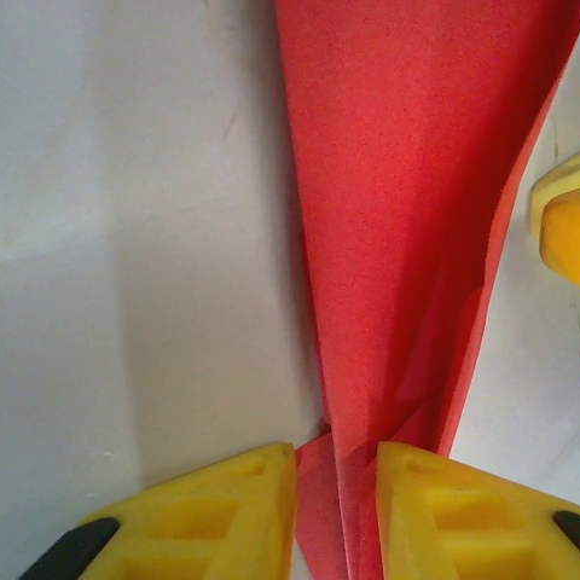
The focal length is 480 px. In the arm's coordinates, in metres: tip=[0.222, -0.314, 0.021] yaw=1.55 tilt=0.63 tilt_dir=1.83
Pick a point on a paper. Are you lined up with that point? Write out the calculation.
Paper: at (411, 181)
Spot straight below the gripper: (328, 460)
Error right in the picture ≈ 0.018 m
Error up in the picture ≈ 0.053 m
Picture right, in the arm's axes = (cos(yaw), sin(yaw)) = (cos(1.55), sin(1.55)) = (0.021, 1.000)
Picture up, in the arm's axes = (-sin(yaw), cos(yaw)) = (-1.000, 0.021)
Move = error right × picture right + error up × picture up = 0.018 × (0.021, 1.000) + 0.053 × (-1.000, 0.021) = (-0.053, 0.019) m
Goal = tip + move = (0.222, -0.314) + (-0.053, 0.019) = (0.169, -0.295) m
Distance to move = √((-0.053)² + 0.019²) = 0.056 m
Lined up (within 0.02 m)? 0.056 ≥ 0.02, so no
